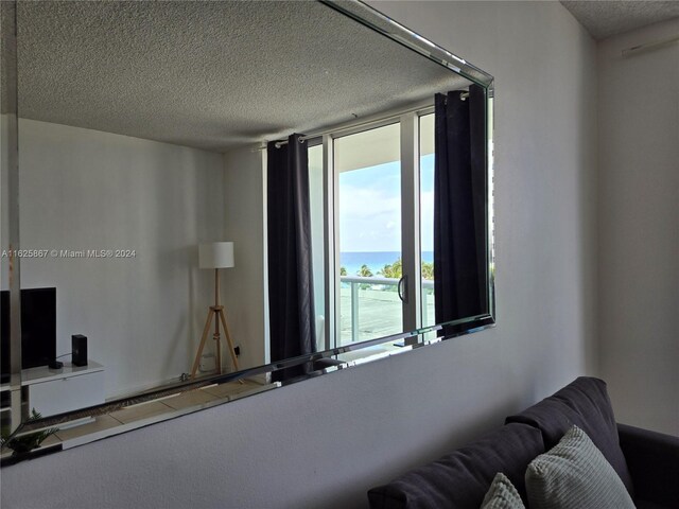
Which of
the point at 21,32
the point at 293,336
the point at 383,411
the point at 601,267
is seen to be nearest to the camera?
the point at 21,32

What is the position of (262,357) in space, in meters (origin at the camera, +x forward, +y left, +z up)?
(0.97, 0.17, -0.22)

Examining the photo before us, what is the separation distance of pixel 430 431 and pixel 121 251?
3.70ft

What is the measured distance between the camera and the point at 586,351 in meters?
2.55

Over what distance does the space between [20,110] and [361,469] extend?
1.11m

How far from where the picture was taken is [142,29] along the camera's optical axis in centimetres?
77

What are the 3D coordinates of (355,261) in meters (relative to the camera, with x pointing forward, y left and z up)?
(1.28, -0.05, -0.02)

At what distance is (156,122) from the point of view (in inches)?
32.4

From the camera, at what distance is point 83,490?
2.36ft

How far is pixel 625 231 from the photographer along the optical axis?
262 centimetres

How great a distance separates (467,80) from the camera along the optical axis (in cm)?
163

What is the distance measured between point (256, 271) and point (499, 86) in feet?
4.50

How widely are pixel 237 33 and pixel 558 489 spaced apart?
1333mm

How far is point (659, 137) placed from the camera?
8.23ft

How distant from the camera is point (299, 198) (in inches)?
43.6

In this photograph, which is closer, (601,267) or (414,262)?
(414,262)

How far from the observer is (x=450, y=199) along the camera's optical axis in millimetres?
1626

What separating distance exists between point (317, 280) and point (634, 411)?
2.42m

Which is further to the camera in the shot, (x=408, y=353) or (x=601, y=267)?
(x=601, y=267)

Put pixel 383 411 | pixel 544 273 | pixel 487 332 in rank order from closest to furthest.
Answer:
pixel 383 411 < pixel 487 332 < pixel 544 273

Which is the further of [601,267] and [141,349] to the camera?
[601,267]

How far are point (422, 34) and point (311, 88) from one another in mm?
543

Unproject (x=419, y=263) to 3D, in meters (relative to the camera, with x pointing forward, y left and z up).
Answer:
(1.51, -0.27, -0.03)
